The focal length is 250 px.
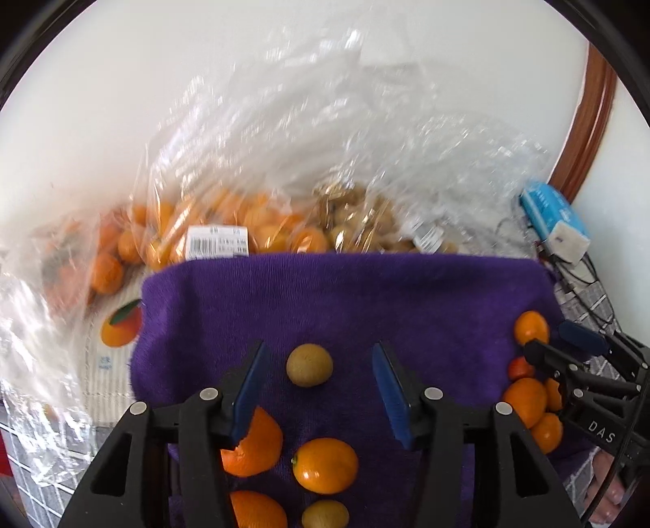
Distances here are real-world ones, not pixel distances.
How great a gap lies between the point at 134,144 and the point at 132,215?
0.08 meters

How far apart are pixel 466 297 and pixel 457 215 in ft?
0.25

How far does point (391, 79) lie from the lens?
174 millimetres

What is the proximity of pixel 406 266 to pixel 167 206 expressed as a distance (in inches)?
7.85

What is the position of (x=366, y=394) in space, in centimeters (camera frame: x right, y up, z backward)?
(2.9, -7.1, -14.5)

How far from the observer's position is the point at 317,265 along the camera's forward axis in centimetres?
16.6

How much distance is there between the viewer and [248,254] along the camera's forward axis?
16.9cm

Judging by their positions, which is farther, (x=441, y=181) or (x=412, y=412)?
(x=441, y=181)

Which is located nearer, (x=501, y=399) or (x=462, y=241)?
(x=501, y=399)

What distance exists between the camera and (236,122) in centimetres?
16.4

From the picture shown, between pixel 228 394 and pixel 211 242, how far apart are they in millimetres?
135

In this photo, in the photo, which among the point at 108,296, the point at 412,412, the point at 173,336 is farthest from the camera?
the point at 108,296

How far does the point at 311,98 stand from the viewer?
0.547ft

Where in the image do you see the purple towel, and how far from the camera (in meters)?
[345, 297], 0.177 meters

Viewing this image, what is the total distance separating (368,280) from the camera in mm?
174

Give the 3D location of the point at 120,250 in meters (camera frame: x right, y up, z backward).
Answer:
(-0.192, 0.030, -0.182)

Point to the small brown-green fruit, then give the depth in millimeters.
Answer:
(310,364), 139 millimeters

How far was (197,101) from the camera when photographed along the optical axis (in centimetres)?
13.5

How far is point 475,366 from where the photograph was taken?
156mm
